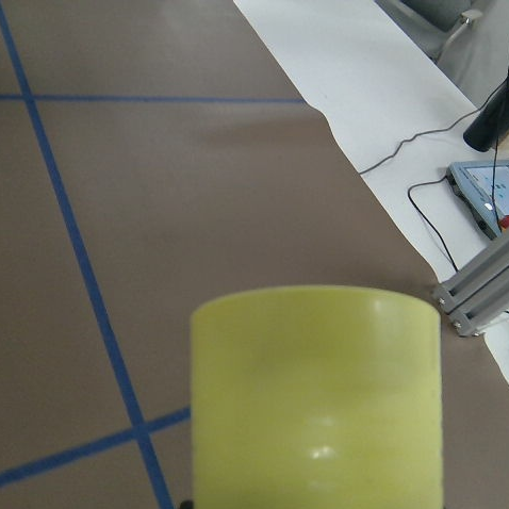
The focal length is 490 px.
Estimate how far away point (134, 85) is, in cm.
63.3
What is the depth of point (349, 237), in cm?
60.5
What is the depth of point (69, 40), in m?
0.64
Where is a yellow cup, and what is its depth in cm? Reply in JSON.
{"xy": [315, 378], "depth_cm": 10.8}
